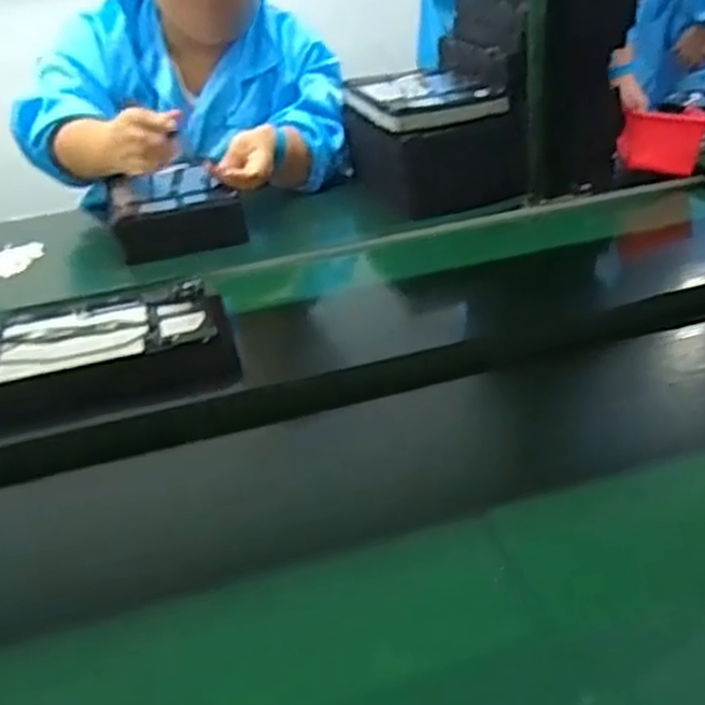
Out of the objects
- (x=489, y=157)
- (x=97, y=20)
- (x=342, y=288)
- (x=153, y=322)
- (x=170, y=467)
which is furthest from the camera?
(x=342, y=288)

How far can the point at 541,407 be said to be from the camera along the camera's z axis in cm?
122.1

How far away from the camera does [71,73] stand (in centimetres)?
116.5

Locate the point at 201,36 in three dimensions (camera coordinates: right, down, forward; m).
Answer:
(-0.196, -0.417, 1.163)

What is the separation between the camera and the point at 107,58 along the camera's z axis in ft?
3.854

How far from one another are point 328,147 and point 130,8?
0.314m

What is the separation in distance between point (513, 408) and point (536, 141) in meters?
0.415

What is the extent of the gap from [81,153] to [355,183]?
38.8 cm

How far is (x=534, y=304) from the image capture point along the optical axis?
46.35 inches

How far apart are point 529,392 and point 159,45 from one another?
730 millimetres

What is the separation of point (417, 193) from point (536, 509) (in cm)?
60.0

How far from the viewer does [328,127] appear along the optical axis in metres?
1.182

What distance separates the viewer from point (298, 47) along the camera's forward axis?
1.197 m

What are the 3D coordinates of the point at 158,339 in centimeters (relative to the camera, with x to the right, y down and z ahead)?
(-17.6, -0.5, 74.7)

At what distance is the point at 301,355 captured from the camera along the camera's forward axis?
4.674 ft

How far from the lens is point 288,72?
3.896 feet

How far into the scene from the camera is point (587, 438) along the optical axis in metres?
1.225

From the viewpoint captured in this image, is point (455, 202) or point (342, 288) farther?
point (342, 288)

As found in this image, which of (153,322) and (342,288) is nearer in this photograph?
(153,322)

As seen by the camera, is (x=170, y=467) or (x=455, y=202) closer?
(x=170, y=467)

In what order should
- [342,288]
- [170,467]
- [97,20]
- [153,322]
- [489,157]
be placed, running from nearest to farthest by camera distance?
[153,322], [170,467], [489,157], [97,20], [342,288]

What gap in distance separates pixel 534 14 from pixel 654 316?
0.437m

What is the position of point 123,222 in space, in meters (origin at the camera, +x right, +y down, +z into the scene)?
(-0.268, -0.145, 0.989)
